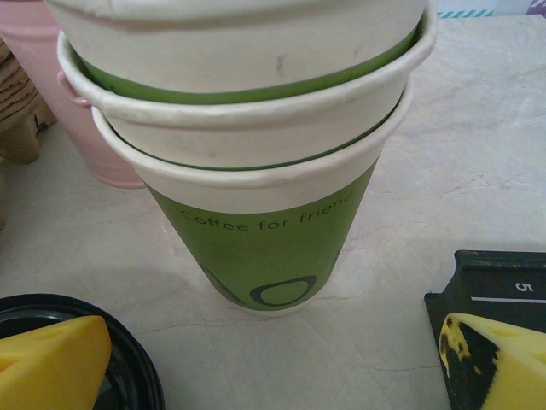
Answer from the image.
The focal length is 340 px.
how far forward along the approach axis is the pink cup relative to the finger tips
I need it in millimetres.
=> 95 mm
How far do I need to slide sideways to line up with the pink cup? I need it in millimetres.
=> Left 106 mm
How much should the hand move in the plane at right angles to the fingers to point right at the round black lid? I need it in millimetres.
=> Left 47 mm, then down 29 mm
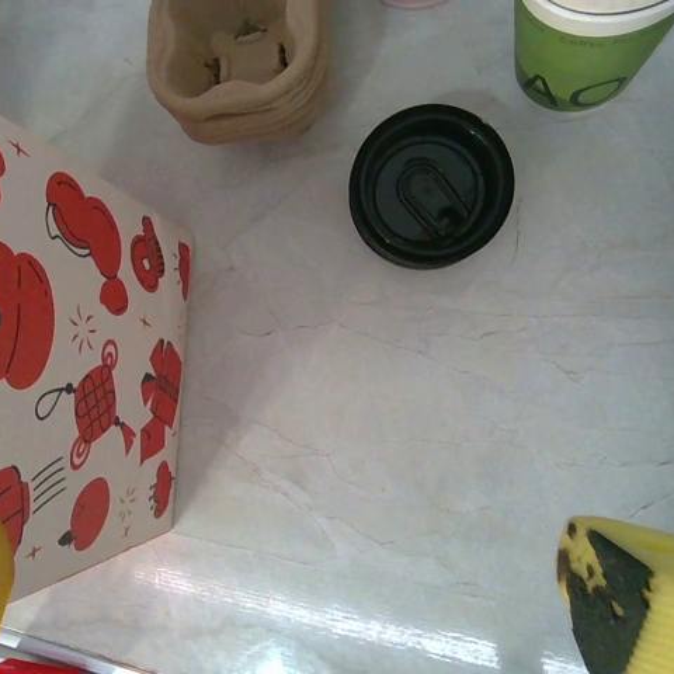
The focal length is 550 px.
how far forward along the approach axis is the light-green cup relative to the finger tips
I need it in millimetres.
=> 230 mm
How far do I need to slide sideways to line up with the brown cup carrier? I need it in millimetres.
=> Left 29 mm
How much should the hand move in the plane at right angles to the fingers to point right at the light-green cup? I need it in millimetres.
=> Right 145 mm, then up 77 mm
